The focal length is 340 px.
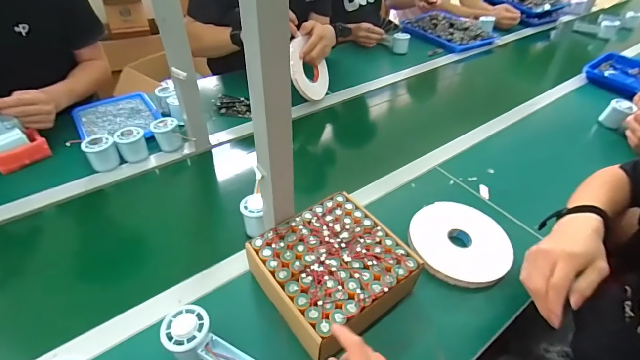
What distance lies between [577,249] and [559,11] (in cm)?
166.0

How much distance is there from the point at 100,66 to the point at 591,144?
133.0cm

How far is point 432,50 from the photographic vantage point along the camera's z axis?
1.258 m

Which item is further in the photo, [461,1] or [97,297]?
[461,1]

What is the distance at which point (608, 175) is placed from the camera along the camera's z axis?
0.542 meters

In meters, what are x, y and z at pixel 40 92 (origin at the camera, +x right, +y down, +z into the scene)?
(-0.597, -0.187, 0.724)

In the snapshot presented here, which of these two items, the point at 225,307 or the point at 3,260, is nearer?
the point at 225,307

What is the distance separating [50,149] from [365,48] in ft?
3.417

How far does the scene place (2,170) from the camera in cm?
69.4

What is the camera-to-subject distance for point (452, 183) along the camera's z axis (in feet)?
2.429

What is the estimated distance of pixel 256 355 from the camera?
0.447 metres

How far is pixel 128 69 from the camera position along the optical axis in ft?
5.783

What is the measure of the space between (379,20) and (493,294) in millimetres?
1328

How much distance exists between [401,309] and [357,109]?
4.240 ft

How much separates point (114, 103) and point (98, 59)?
0.171 m

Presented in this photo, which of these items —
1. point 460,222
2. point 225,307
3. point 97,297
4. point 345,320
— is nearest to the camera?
point 345,320

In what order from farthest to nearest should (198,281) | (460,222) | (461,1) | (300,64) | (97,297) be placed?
(461,1)
(97,297)
(300,64)
(460,222)
(198,281)

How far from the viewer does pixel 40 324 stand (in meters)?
1.162

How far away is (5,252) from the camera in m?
0.916

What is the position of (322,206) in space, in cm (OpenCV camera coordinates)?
(0.5, 4.3, 56.2)

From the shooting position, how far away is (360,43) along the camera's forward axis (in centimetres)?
128.0

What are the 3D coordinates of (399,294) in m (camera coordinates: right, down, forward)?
(0.108, 0.156, 0.468)
